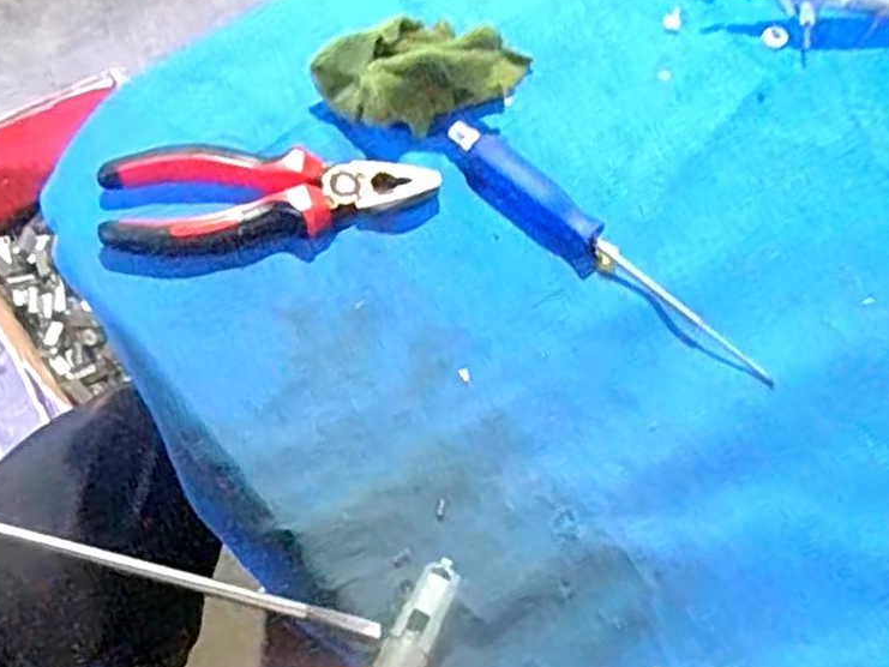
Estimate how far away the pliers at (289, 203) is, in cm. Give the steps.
Edge pixels: (98, 184), (441, 184)
Actual size across the line of sight ≈ 16.6 cm
Size in pixels = 441 − 98 = 343 px
Focal length ≈ 880 px
Depth = focal length × actual size ÷ size in pixels = 880 × 16.6 ÷ 343 = 42.6 cm
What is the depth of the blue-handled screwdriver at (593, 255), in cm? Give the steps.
Edge pixels: (455, 119), (772, 387)
Actual size across the line of sight ≈ 20.0 cm
Size in pixels = √((772 − 455)² + (387 − 119)²) = 415 px
Depth = focal length × actual size ÷ size in pixels = 880 × 20.0 ÷ 415 = 42.4 cm
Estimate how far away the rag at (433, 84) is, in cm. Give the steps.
Edge pixels: (308, 64), (516, 88)
Actual size across the line of sight ≈ 10.6 cm
Size in pixels = √((516 − 308)² + (88 − 64)²) = 209 px
Depth = focal length × actual size ÷ size in pixels = 880 × 10.6 ÷ 209 = 44.6 cm
